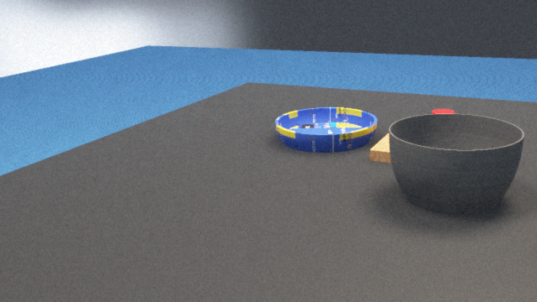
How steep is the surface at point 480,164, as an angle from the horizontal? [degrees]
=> 87
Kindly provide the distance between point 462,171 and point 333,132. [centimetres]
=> 28.2
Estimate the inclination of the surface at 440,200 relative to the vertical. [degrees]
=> 22
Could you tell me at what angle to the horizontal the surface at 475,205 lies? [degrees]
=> 65
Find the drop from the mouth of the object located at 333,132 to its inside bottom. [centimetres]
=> 2.0
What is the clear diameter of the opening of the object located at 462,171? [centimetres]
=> 11.6
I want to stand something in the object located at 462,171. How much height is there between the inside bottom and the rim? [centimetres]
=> 5.9
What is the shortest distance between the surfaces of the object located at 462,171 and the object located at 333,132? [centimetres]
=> 10.3
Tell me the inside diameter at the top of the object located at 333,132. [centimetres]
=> 12.4
